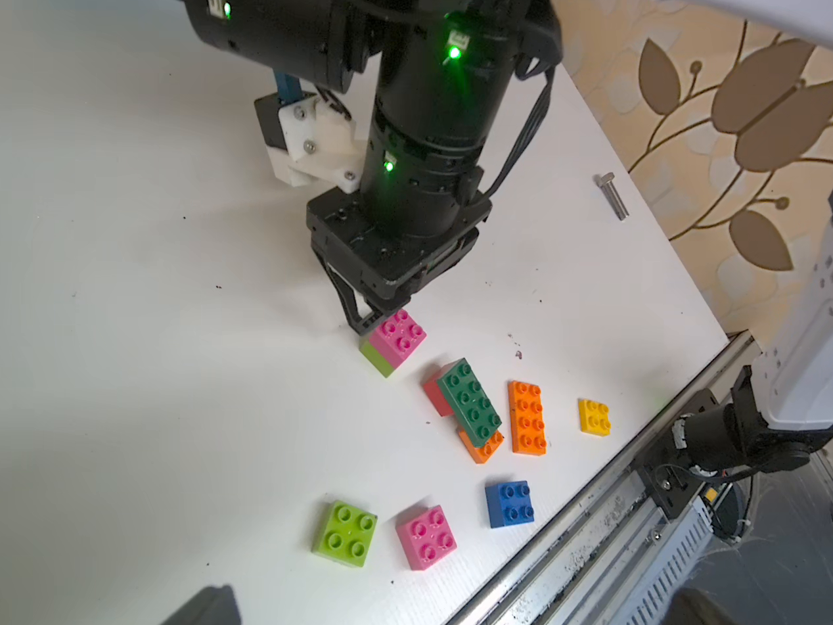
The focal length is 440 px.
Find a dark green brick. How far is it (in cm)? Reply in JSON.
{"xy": [477, 418], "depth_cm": 36.2}
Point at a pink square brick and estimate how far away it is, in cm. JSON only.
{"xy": [429, 544], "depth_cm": 31.1}
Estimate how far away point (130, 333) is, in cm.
28.0
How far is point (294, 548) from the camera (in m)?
0.284
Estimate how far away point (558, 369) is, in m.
0.460
